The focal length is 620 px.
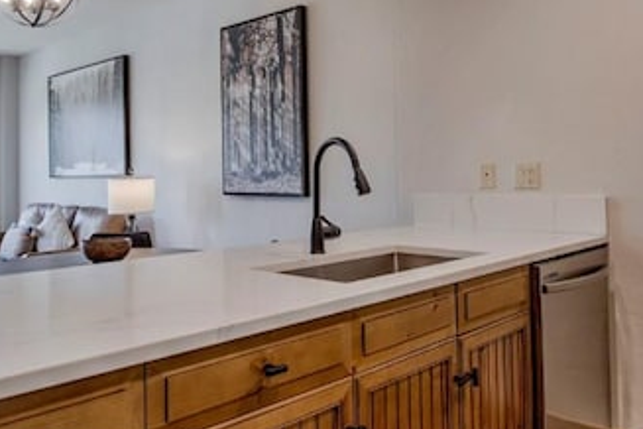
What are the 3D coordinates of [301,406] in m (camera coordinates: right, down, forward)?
(-0.04, 0.39, 1.33)

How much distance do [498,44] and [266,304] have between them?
1924 mm

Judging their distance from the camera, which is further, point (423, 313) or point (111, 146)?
point (111, 146)

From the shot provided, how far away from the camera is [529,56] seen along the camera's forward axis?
2.65 metres

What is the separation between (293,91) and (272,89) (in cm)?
19

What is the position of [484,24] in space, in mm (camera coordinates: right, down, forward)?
(736, -863, 2775)

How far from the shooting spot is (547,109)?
8.59 ft

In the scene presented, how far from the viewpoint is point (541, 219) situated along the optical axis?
8.65 ft

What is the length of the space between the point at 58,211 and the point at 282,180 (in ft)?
8.40

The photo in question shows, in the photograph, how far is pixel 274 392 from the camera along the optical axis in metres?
1.28

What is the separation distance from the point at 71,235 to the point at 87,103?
1280 mm

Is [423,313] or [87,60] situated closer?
[423,313]

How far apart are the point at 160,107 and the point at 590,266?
11.5ft

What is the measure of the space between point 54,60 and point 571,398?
18.9 ft

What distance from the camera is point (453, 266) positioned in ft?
5.87

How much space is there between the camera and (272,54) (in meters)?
3.84

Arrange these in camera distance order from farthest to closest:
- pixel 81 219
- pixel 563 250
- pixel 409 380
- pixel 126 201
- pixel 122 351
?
pixel 81 219
pixel 126 201
pixel 563 250
pixel 409 380
pixel 122 351

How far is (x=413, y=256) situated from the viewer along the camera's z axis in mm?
2309

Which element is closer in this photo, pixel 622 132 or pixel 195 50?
pixel 622 132

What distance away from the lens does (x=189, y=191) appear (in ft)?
15.1

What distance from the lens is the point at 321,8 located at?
3.61m

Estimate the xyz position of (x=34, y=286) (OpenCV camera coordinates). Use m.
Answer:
(-0.72, 0.18, 1.57)

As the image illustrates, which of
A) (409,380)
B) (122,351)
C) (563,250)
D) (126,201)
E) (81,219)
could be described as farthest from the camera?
(81,219)
